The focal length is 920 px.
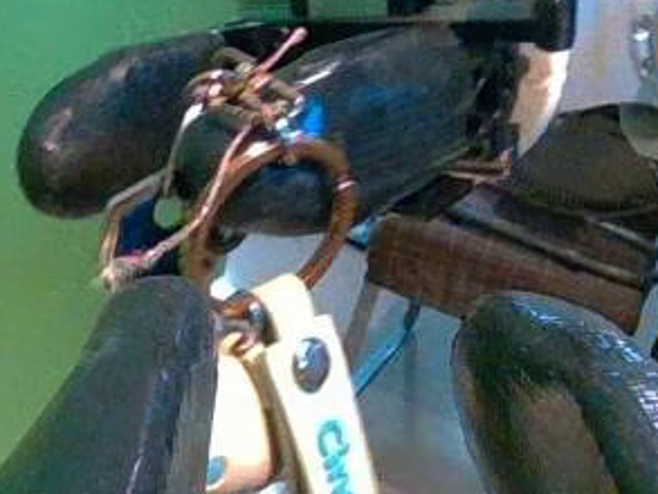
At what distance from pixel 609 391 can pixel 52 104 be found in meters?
0.095

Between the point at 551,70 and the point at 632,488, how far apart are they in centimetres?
14.2

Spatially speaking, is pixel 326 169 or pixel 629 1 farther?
pixel 629 1

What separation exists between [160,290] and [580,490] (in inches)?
1.67

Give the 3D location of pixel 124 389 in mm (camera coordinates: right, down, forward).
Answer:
(-17, 12, 73)

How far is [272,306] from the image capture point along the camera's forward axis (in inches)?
4.55

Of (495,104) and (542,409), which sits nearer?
(542,409)

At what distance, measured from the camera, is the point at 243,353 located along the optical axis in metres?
0.113

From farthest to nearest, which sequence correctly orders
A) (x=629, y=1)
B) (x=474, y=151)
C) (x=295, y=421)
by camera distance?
1. (x=629, y=1)
2. (x=474, y=151)
3. (x=295, y=421)

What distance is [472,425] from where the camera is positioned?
0.343 ft

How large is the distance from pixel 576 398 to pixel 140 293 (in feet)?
0.137

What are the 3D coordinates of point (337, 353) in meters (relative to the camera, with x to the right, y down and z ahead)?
(0.001, 0.014, 0.116)

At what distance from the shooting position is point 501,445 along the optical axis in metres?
0.095

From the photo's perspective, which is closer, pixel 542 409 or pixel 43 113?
pixel 542 409

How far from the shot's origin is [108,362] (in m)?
0.078

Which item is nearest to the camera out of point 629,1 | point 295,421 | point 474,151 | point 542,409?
point 542,409

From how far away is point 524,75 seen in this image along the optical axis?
0.185 m

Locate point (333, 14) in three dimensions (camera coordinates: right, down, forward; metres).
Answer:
(0.001, -0.046, 0.184)

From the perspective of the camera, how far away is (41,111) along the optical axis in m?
0.135

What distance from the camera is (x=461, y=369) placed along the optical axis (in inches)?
4.16

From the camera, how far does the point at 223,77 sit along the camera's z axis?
12.0 cm

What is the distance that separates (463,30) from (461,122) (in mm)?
22

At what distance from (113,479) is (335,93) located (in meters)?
0.072
